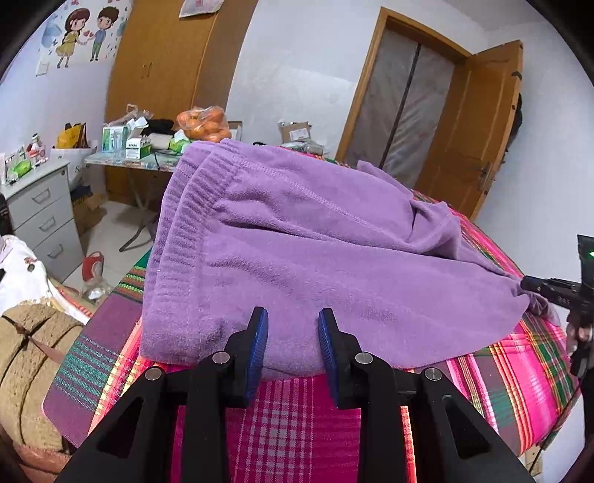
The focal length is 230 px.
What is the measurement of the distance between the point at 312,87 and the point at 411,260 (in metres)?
1.726

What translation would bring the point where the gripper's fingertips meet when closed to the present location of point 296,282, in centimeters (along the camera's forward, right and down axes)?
(0.8, 0.1, -1.8)

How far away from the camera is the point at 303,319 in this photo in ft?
0.411

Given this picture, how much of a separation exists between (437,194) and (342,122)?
2.971ft

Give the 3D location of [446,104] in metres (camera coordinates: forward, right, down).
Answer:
(1.391, 1.371, -1.359)

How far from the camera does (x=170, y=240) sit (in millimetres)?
123

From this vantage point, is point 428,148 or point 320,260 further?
point 428,148

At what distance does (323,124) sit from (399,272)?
66.48 inches

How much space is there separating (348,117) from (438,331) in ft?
5.729

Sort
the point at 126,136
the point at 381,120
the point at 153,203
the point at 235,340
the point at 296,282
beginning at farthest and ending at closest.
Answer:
the point at 381,120 → the point at 153,203 → the point at 126,136 → the point at 296,282 → the point at 235,340

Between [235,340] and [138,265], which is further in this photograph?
[138,265]

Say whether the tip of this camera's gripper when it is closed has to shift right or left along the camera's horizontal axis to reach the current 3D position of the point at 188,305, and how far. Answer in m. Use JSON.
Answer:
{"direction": "left", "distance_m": 0.055}

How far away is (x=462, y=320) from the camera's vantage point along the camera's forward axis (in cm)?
16.2

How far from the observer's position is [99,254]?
0.907m

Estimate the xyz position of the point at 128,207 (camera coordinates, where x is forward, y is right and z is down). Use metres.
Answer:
(1.391, -1.277, -0.361)

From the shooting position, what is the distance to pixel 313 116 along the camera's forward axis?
1504 mm

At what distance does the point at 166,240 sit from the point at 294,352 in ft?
0.323

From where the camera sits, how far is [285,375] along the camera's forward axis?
105mm

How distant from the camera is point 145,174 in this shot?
3.826 feet

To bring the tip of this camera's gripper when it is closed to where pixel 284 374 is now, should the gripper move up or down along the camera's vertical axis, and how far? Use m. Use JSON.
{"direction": "down", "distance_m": 0.026}

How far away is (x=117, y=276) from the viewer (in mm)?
901

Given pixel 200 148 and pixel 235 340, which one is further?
pixel 200 148

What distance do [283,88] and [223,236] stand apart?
1763mm

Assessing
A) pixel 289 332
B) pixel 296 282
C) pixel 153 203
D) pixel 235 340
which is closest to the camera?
pixel 235 340

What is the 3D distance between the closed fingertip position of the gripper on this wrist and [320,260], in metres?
0.048

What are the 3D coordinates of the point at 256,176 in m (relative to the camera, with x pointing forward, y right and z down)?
(0.166, -0.029, -0.060)

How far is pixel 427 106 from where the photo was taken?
150.0 centimetres
